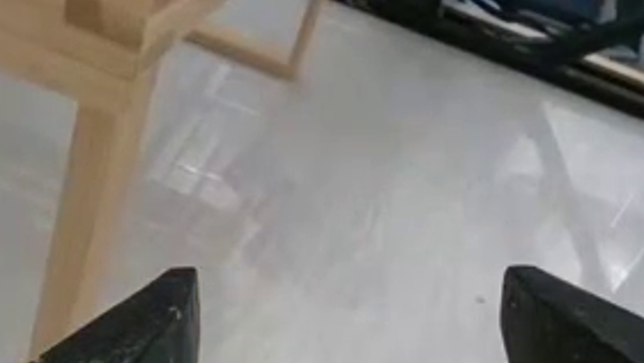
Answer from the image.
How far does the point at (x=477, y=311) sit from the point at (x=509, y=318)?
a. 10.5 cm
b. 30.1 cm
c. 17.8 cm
b. 30.1 cm
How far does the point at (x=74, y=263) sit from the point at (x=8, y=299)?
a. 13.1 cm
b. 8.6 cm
a. 13.1 cm
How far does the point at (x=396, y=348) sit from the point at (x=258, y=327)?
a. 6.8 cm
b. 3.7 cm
a. 6.8 cm
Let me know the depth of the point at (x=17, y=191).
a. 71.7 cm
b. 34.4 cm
b. 34.4 cm
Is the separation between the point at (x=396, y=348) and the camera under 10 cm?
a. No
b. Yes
a. No
